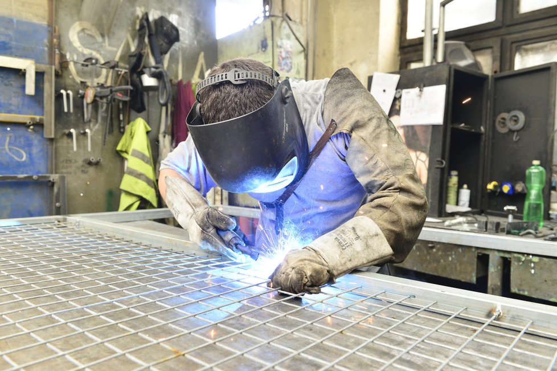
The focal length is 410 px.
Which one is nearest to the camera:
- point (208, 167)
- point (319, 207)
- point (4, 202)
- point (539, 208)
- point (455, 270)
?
point (208, 167)

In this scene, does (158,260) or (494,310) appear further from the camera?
(158,260)

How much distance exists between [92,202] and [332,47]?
9.57 feet

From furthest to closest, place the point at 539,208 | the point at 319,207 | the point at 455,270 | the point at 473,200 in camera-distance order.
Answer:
1. the point at 473,200
2. the point at 539,208
3. the point at 455,270
4. the point at 319,207

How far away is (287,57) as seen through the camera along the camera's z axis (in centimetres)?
398

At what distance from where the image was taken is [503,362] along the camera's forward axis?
2.06 ft

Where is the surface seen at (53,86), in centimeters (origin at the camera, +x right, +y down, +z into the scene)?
(-205, -90, 376)

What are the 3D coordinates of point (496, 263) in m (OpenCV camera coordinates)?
(1.05, 0.38, 1.99)

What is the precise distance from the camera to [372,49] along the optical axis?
377 cm

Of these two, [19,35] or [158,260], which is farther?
[19,35]

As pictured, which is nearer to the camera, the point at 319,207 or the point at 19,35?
the point at 319,207

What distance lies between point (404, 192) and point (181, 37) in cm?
428

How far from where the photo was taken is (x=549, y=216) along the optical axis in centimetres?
267

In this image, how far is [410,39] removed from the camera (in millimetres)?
3770

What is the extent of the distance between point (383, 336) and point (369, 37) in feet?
11.6

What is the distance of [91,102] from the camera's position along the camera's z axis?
4.05 metres

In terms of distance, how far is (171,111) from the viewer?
4.56 metres

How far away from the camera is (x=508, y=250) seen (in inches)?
74.5

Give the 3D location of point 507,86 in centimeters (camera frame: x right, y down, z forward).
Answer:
(162, -70, 293)

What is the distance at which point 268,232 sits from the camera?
5.70ft

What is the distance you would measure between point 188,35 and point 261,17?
3.80ft

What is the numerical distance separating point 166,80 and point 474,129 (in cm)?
284

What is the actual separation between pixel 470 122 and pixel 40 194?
3811 millimetres
